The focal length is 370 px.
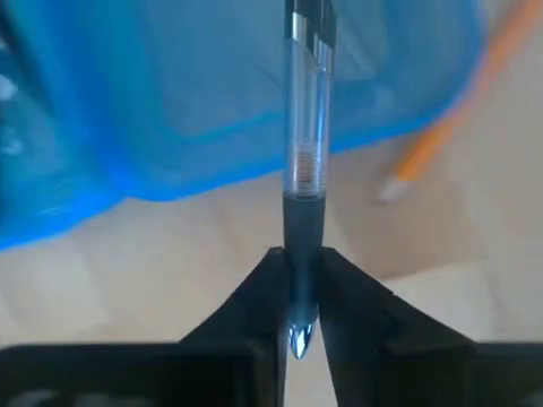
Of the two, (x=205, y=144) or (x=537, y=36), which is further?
(x=205, y=144)

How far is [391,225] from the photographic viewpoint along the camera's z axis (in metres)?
0.144

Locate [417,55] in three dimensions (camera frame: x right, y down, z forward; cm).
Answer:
(5.2, -5.3, 12.9)

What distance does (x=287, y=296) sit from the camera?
75mm

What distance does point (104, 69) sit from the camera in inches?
6.61

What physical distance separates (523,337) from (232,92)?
148 mm

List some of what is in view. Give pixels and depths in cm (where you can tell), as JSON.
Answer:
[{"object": "orange pencil", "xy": [429, 144], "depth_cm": 13.4}, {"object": "clear pen", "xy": [303, 124]}]

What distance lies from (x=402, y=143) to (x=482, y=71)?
1.37 inches

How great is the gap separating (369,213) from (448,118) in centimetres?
4.5

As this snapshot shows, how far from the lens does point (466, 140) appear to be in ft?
0.428

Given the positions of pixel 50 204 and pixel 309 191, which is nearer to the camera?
pixel 309 191

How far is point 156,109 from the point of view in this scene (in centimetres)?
16.5

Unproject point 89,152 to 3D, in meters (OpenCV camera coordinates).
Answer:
(-0.090, -0.025, 0.180)

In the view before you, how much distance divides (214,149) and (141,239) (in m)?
0.061

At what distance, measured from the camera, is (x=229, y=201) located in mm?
164

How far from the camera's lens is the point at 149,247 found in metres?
0.182

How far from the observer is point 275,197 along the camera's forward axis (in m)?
0.157

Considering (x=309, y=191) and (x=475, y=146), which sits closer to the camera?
(x=309, y=191)
